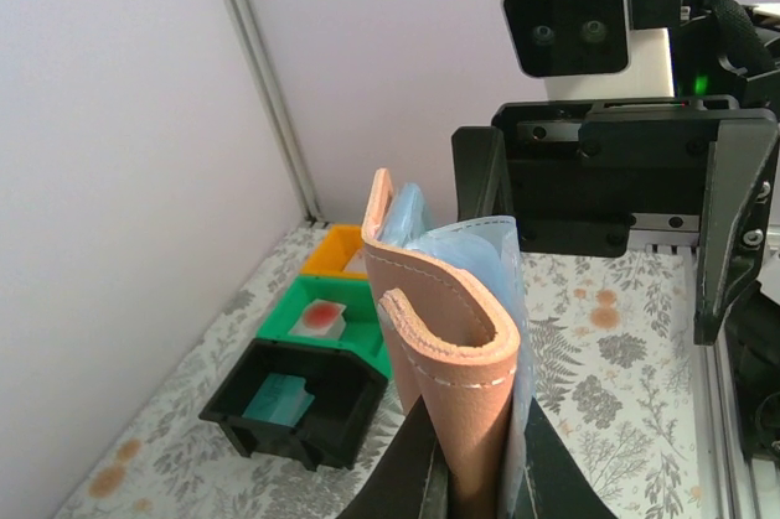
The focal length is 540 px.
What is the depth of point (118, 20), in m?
0.65
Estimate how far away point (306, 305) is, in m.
0.78
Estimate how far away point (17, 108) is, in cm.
54.8
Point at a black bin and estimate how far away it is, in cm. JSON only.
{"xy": [321, 440], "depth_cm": 58.6}
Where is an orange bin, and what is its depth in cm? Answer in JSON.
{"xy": [325, 265], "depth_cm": 82.7}
